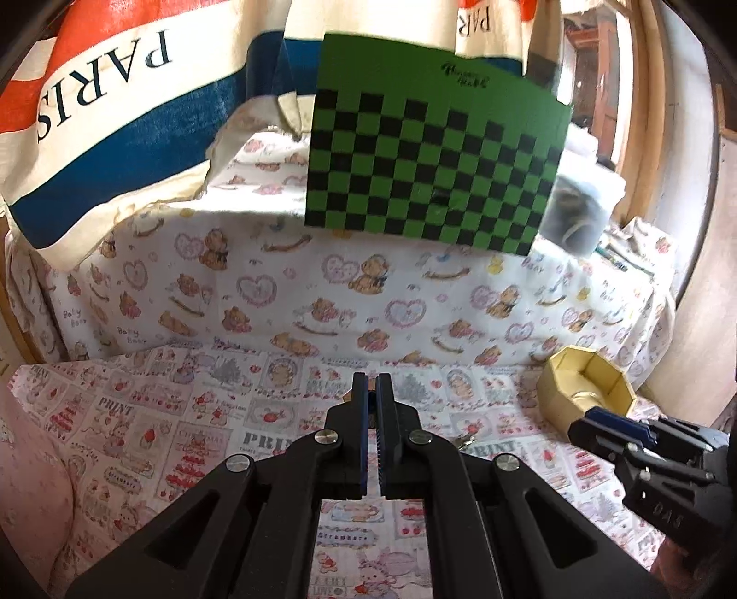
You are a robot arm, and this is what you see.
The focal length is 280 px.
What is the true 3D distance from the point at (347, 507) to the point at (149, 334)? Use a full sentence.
The point at (347, 507) and the point at (149, 334) sit about 26.5 cm from each other.

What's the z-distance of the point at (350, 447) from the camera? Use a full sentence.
The distance from the camera to the point at (350, 447) is 7.7 cm.

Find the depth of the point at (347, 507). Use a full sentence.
The distance from the camera to the point at (347, 507) comes out to 15.6 cm.

